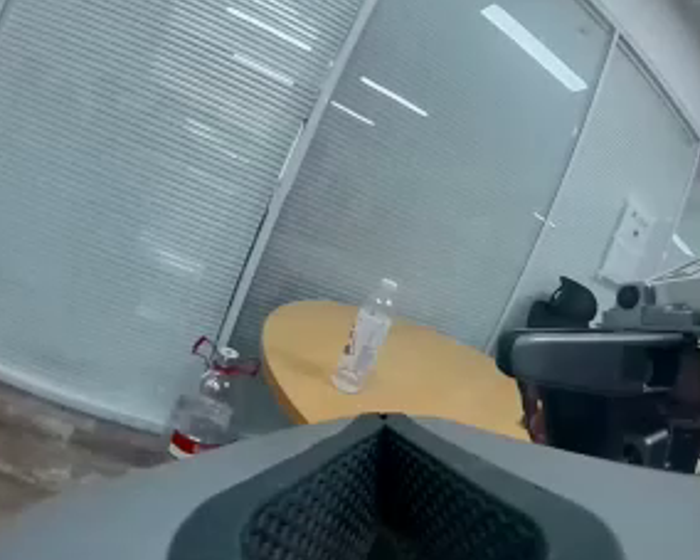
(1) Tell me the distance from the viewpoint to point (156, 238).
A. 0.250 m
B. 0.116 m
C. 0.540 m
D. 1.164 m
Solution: D
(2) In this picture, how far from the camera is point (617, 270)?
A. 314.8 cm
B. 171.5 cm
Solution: B
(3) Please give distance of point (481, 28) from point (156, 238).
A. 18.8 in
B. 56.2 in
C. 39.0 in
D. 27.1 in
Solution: B
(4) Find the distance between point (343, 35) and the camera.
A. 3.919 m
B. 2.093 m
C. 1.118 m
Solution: C
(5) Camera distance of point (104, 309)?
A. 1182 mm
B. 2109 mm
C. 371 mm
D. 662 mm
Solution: A
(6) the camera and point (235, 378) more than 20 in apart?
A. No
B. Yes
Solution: B
